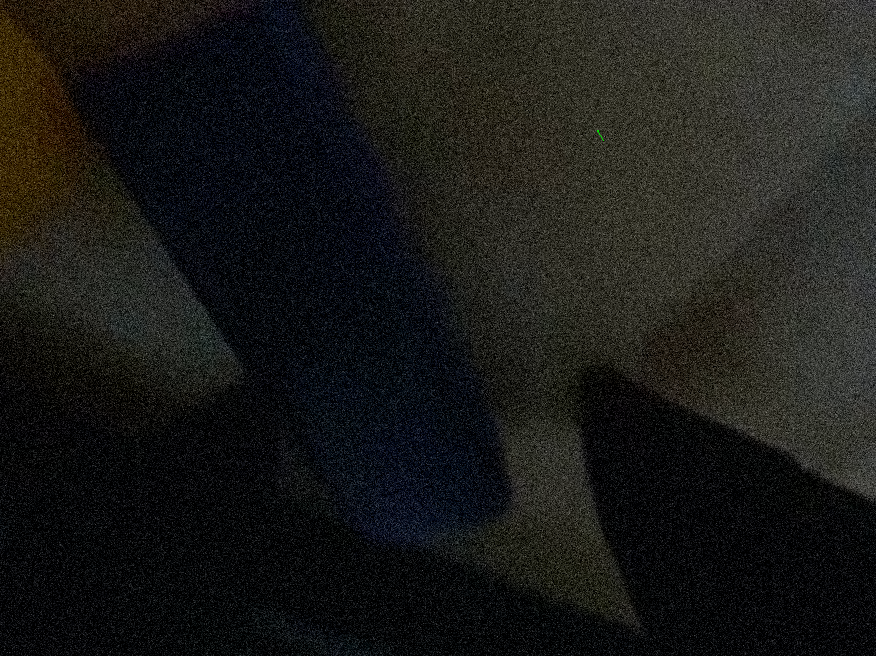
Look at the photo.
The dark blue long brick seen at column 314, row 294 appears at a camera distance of 0.081 metres.
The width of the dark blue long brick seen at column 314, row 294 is 0.024 metres.
